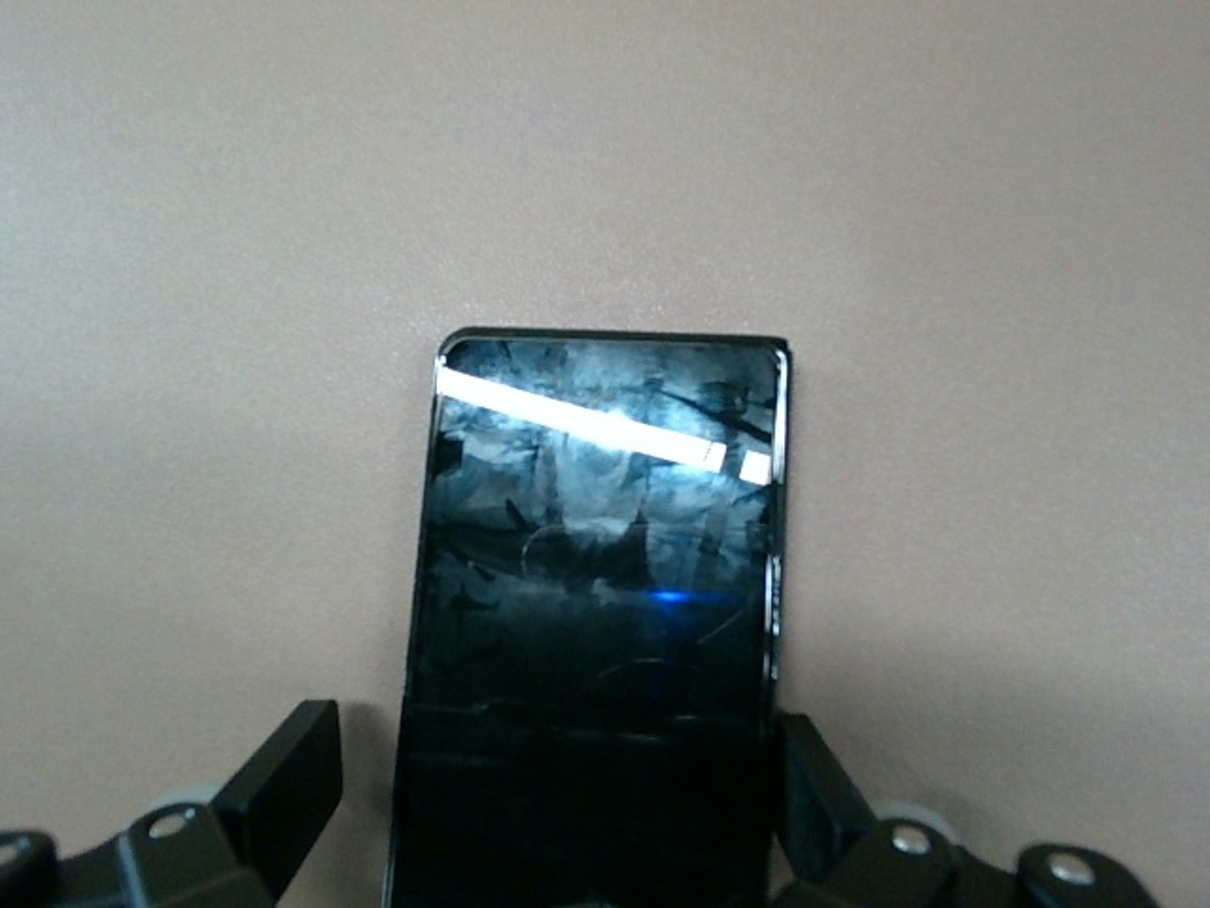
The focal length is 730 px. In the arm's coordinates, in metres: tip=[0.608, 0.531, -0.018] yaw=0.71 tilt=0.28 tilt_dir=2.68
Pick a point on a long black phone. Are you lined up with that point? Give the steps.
Long black phone: pixel (594, 625)
Going straight down, the gripper lands at: (561, 723)
Offset right in the picture ≈ 0.011 m
Offset up in the picture ≈ 0.024 m
Picture right, in the arm's axes = (cos(yaw), sin(yaw)) = (cos(0.71), sin(0.71)) = (0.758, 0.652)
Picture up, in the arm's axes = (-sin(yaw), cos(yaw)) = (-0.652, 0.758)
Move = offset right × picture right + offset up × picture up = 0.011 × (0.758, 0.652) + 0.024 × (-0.652, 0.758) = (-0.007, 0.025) m
Goal = tip + move = (0.608, 0.531) + (-0.007, 0.025) = (0.601, 0.556) m
Length of the move = √((-0.007)² + 0.025²) = 0.026 m
Lined up (within 0.02 m)? 0.026 ≥ 0.02, so no
